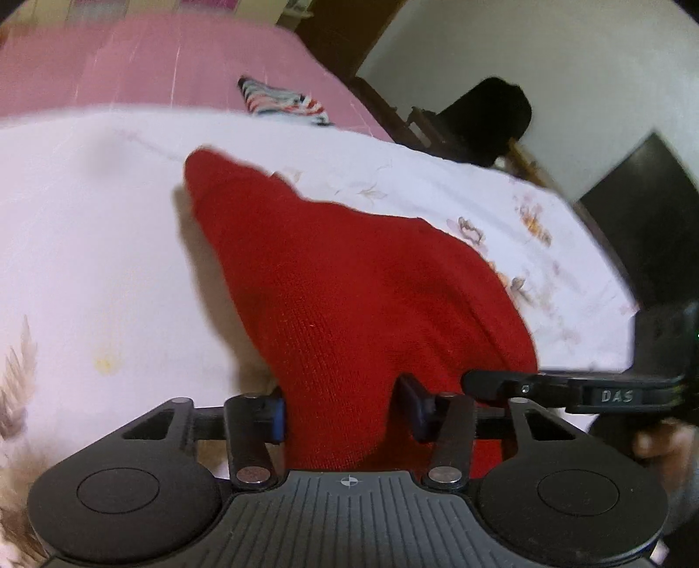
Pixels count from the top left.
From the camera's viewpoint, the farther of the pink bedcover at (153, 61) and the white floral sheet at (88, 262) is the pink bedcover.
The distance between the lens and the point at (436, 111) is 239 cm.
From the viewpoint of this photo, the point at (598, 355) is 37 cm away.
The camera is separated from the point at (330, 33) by 228 cm.
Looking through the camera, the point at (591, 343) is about 37 cm away.
